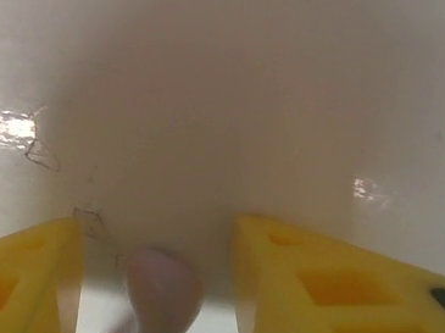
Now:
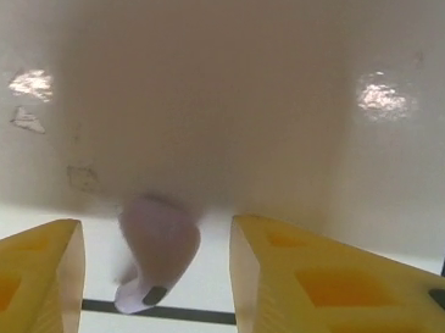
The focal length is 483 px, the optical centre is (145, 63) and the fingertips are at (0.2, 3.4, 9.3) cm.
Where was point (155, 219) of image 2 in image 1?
[158, 269]
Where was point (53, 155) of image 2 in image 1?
[62, 194]
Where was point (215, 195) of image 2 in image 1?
[223, 255]
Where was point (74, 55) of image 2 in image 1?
[101, 93]
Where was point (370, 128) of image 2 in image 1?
[380, 201]
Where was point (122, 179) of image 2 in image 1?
[129, 229]
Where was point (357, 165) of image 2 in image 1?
[365, 238]
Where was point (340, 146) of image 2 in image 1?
[350, 218]
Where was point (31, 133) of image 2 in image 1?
[43, 169]
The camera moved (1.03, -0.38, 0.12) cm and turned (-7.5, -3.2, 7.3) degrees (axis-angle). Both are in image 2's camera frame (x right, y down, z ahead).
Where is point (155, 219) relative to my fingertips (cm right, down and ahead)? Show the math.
In image 1: (158, 269)
Lens distortion: small
Corrected for the turn = (158, 269) rotated by (7.5, 3.2, -7.3) degrees = (205, 194)
Disparity in x = 205 - 155 = 50 px
Pixels from centre = 205 - 145 = 60 px
Depth = (focal length × move right - pixels from centre × move ahead) / disparity = (483 × 1.03 - 60 × 0.12) / 50 = (497.49 - 7.2) / 50 = 490.29 / 50 = 9.8 cm
Right of the camera = (x - centre x) × depth / focal length = (155 - 145) × 9.8 / 483 = 0.2 cm
Down from the camera = (y - centre y) × depth / focal length = (219 - 63) × 9.8 / 483 = 3.2 cm
Offset = (right, down, depth) - fingertips = (0.2, 3.2, 9.8) - (0.2, 3.4, 9.3) = (0.0, -0.2, 0.5) cm
Between the fingers? maybe
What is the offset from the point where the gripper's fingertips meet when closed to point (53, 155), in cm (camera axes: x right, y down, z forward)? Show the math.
In image 1: (62, 194)
Lens distortion: small
Corrected for the turn = (62, 194) rotated by (7.5, 3.2, -7.3) degrees = (104, 135)
Disparity in x = 104 - 53 = 51 px
Pixels from centre = 104 - 145 = -41 px
Depth = (focal length × move right - pixels from centre × move ahead) / disparity = (483 × 1.03 - (-41) × 0.12) / 51 = (497.49 - (-4.92)) / 51 = 502.41 / 51 = 9.9 cm
Right of the camera = (x - centre x) × depth / focal length = (53 - 145) × 9.9 / 483 = -1.9 cm
Down from the camera = (y - centre y) × depth / focal length = (155 - 63) × 9.9 / 483 = 1.9 cm
Offset = (right, down, depth) - fingertips = (-1.9, 1.9, 9.9) - (0.2, 3.4, 9.3) = (-2.1, -1.5, 0.6) cm
Between the fingers? maybe
